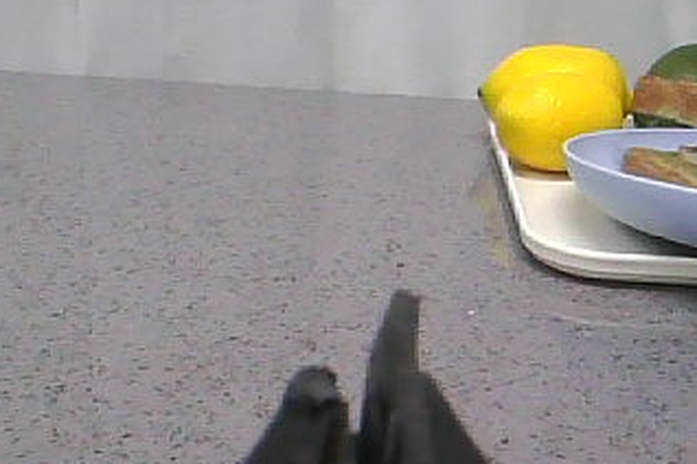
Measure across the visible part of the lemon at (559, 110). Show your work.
True size ≈ 6.6 cm
Edges: (506, 153), (599, 79)
Apparent size = sqrt((599 - 506)^2 + (153 - 79)^2) = 119 px
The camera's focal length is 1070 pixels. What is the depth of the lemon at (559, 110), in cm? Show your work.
Depth = focal length * true size / apparent size = 1070 * 6.6 / 119 = 59.3 cm
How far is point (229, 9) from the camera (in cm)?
77.5
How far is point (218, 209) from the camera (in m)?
0.524
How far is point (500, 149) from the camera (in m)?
0.600
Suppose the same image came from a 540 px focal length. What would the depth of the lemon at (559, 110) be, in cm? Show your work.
Depth = focal length * true size / apparent size = 540 * 6.6 / 119 = 29.9 cm
